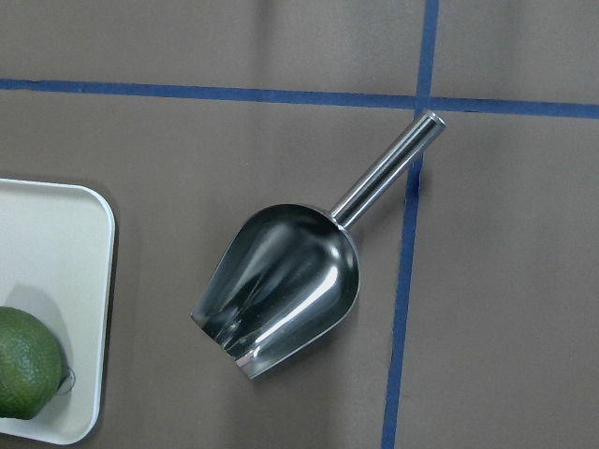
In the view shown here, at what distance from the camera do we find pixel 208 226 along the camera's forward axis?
359 mm

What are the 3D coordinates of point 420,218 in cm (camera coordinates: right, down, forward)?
(9.2, -0.4, 33.0)

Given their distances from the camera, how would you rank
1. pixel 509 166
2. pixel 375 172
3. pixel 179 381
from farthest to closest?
pixel 179 381 > pixel 509 166 > pixel 375 172

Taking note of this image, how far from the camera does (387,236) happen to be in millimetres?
335

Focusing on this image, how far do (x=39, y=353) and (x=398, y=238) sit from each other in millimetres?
297

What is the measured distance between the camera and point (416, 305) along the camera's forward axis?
0.332m

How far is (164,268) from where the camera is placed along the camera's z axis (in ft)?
1.200

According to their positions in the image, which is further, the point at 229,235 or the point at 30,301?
the point at 30,301

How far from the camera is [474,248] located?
324 mm

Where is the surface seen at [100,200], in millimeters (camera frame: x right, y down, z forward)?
(-167, -19, 361)

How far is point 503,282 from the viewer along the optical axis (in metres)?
0.322

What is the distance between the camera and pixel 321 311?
0.316 metres

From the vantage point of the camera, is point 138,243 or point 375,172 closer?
point 375,172

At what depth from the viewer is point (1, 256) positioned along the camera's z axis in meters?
0.388

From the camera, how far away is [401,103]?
0.331 metres

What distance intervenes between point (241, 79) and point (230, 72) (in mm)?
11

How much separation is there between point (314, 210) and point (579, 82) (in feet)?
0.697

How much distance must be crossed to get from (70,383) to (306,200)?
26.2cm

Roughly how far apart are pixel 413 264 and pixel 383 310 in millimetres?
43

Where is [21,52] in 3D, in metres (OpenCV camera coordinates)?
(-0.250, -0.152, 0.384)

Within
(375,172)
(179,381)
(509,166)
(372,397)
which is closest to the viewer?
(375,172)

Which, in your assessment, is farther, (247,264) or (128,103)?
(128,103)

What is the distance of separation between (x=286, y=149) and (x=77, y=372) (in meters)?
0.266
